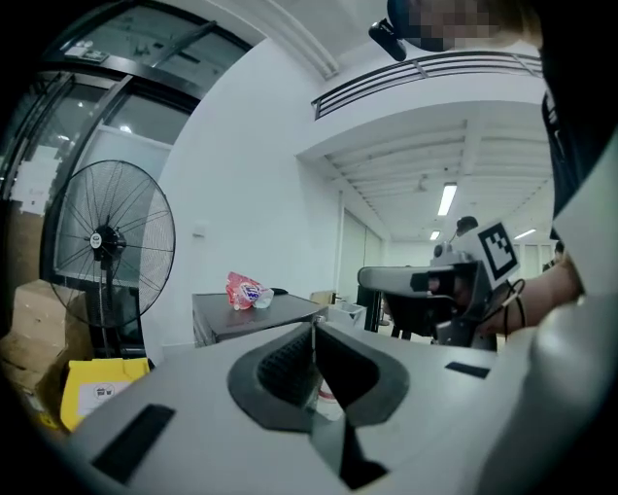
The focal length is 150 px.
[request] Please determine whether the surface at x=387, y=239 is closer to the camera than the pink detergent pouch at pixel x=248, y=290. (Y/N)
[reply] N
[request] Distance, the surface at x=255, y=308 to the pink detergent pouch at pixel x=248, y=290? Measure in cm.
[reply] 9
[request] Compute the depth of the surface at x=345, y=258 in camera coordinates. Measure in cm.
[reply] 291
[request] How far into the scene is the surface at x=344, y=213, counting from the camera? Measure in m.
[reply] 2.93
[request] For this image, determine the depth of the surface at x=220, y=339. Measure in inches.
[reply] 14
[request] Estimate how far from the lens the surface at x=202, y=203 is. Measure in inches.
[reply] 38
